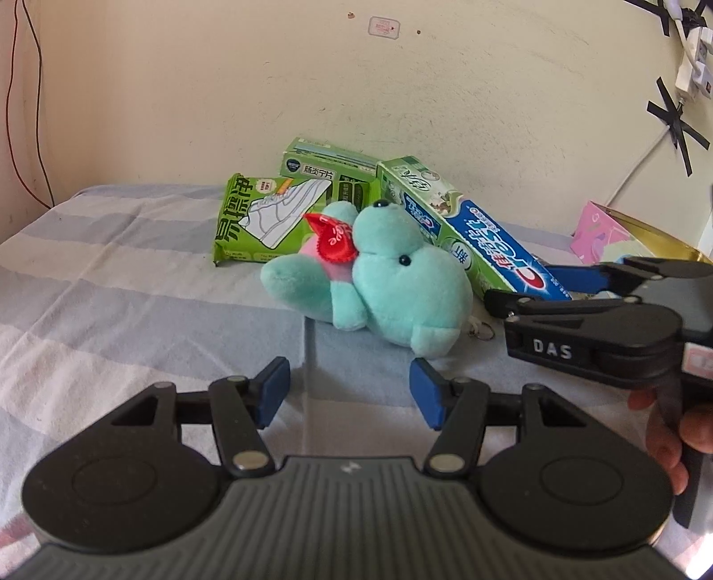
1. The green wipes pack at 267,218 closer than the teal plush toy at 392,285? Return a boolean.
false
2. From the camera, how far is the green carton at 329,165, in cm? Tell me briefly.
29.3 centimeters, roughly.
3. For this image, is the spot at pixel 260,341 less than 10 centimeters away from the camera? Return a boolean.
false
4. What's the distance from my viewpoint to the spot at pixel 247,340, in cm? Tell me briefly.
17.2 centimeters or so.
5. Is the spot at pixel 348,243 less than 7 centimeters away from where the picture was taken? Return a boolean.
false
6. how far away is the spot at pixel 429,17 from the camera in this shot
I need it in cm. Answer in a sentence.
The camera is 26.3 centimeters from the spot at pixel 429,17.
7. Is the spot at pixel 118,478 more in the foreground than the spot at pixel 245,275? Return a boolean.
true
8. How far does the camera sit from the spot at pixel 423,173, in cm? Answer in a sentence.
That's 26.2 centimeters.
